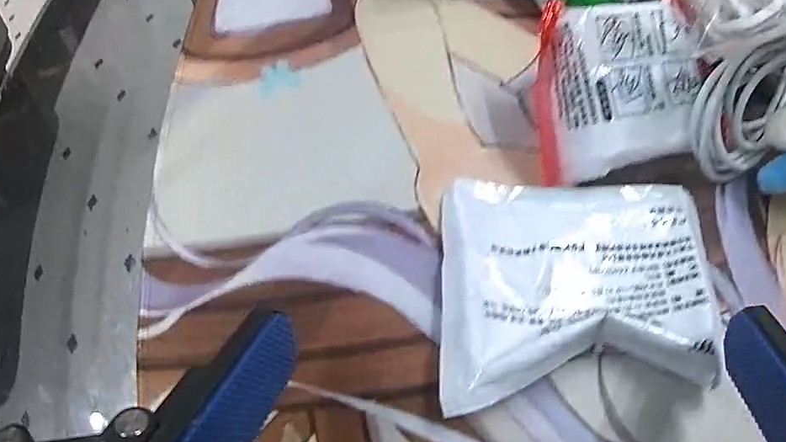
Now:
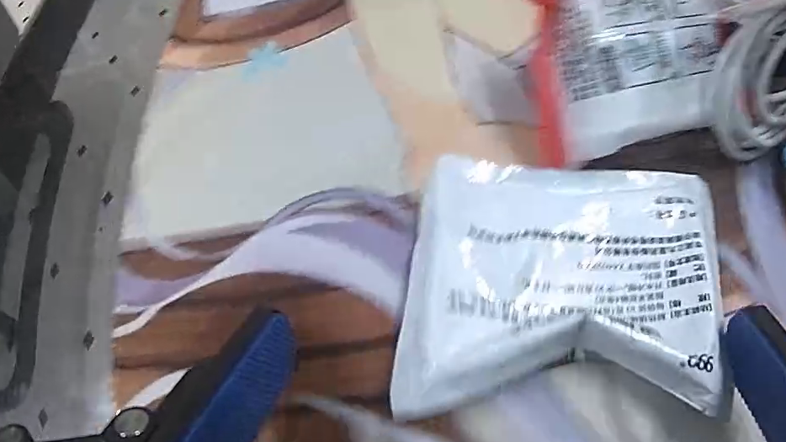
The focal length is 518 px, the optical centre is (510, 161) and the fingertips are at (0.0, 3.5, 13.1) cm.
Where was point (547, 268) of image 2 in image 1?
[563, 275]
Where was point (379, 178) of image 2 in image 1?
[392, 193]
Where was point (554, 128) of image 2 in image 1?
[552, 151]
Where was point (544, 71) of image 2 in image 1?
[543, 99]
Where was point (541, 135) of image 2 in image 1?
[541, 157]
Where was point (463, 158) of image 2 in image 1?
[475, 180]
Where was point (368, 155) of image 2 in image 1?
[380, 171]
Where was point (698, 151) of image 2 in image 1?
[681, 172]
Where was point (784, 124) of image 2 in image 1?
[758, 149]
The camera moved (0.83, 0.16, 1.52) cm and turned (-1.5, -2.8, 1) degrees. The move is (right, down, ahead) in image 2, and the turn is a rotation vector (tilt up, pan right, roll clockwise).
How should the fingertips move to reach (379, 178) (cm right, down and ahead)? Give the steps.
In image 1: (392, 193)
Lens distortion: small
With the camera's turn undone = (392, 193) rotated by (1.5, 2.8, -1) degrees = (419, 181)
Shift in x = 419 - 379 = 40 px
Pixels from centre = 419 - 510 = -91 px
Depth = (focal length * move right - pixels from centre * move ahead) / shift = (518 * 0.83 - (-91) * 1.52) / 40 = (429.94 - (-138.32)) / 40 = 568.26 / 40 = 14.2 cm
Right of the camera = (x - centre x) * depth / focal length = (379 - 510) * 14.2 / 518 = -3.6 cm
Down from the camera = (y - centre y) * depth / focal length = (178 - 161) * 14.2 / 518 = 0.5 cm
From the fingertips = (right, down, depth) - fingertips = (-3.6, 0.5, 14.2) - (0.0, 3.5, 13.1) = (-3.6, -3.0, 1.1) cm
Between the fingers? no
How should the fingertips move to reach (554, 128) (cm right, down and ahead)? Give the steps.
In image 1: (552, 151)
Lens distortion: small
With the camera's turn undone = (552, 151) rotated by (1.5, 2.8, -1) degrees = (577, 136)
Shift in x = 577 - 554 = 23 px
Pixels from centre = 577 - 510 = 67 px
Depth = (focal length * move right - pixels from centre * move ahead) / shift = (518 * 0.83 - 67 * 1.52) / 23 = (429.94 - 101.84) / 23 = 328.1 / 23 = 14.3 cm
Right of the camera = (x - centre x) * depth / focal length = (554 - 510) * 14.3 / 518 = 1.2 cm
Down from the camera = (y - centre y) * depth / focal length = (128 - 161) * 14.3 / 518 = -0.9 cm
From the fingertips = (right, down, depth) - fingertips = (1.2, -0.9, 14.3) - (0.0, 3.5, 13.1) = (1.2, -4.4, 1.2) cm
Between the fingers? no
